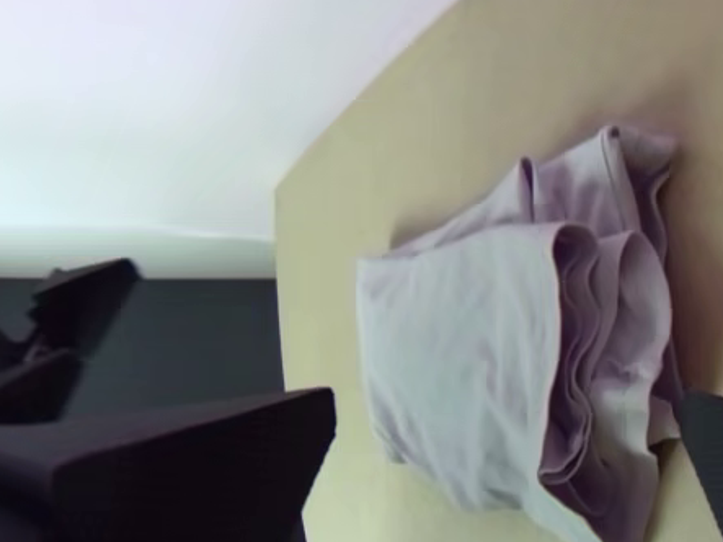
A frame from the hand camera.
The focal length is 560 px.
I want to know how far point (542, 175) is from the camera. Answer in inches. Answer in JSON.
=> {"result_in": 11.6}
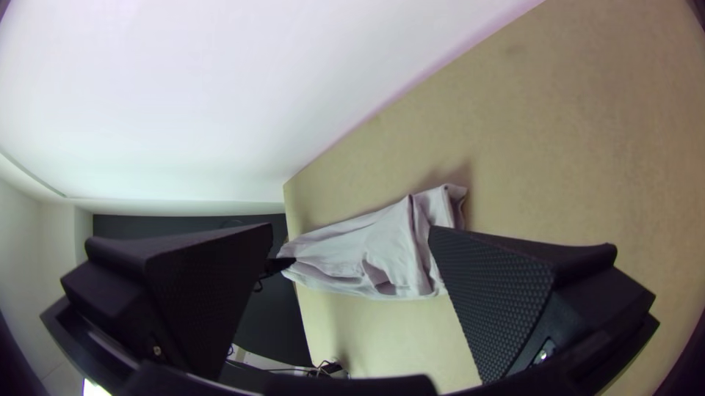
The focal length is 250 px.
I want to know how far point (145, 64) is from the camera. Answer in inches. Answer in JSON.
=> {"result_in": 9.9}
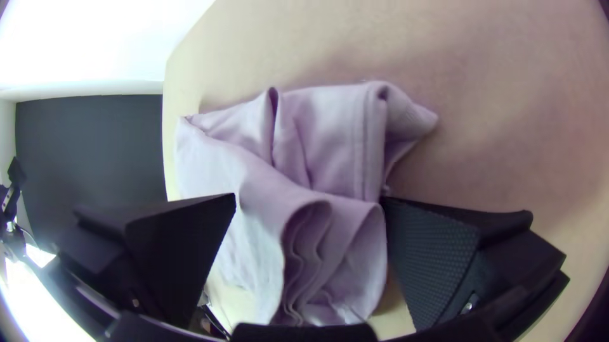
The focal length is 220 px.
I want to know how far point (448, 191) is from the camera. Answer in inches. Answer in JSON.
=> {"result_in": 3.4}
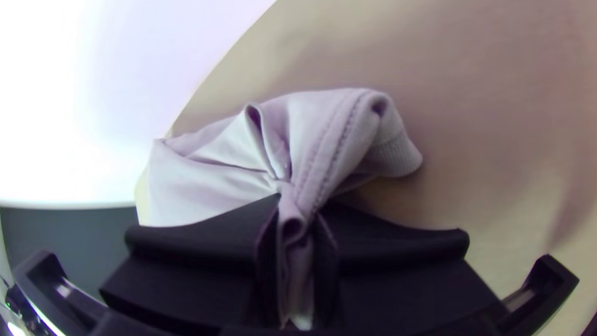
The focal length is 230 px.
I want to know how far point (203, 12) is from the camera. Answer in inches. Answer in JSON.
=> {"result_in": 5.5}
